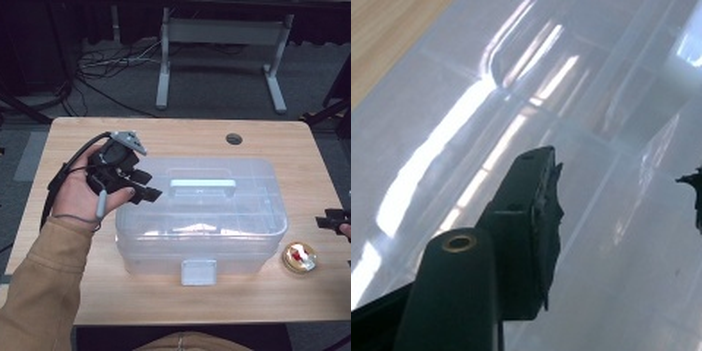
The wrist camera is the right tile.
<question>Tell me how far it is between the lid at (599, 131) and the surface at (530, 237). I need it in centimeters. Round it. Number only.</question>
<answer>27</answer>
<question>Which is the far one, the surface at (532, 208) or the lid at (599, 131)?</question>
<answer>lid at (599, 131)</answer>
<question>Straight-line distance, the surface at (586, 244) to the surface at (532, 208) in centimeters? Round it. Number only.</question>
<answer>23</answer>
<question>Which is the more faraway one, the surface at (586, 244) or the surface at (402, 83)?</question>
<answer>surface at (402, 83)</answer>
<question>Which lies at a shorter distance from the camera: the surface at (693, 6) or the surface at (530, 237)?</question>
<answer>surface at (530, 237)</answer>
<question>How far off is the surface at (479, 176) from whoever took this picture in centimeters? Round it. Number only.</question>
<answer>34</answer>
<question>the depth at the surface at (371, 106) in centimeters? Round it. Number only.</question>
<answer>37</answer>
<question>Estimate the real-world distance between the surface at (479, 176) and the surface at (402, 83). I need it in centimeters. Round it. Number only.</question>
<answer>12</answer>
